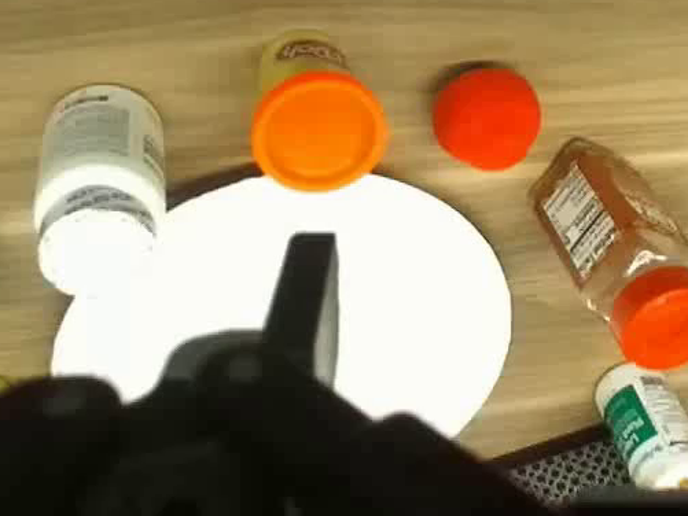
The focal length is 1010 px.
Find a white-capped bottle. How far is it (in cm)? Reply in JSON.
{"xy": [102, 166], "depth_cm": 35.6}
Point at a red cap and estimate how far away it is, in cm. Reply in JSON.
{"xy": [486, 104], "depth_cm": 41.1}
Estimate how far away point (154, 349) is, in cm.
48.3
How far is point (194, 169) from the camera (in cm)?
43.8
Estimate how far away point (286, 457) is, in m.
0.097
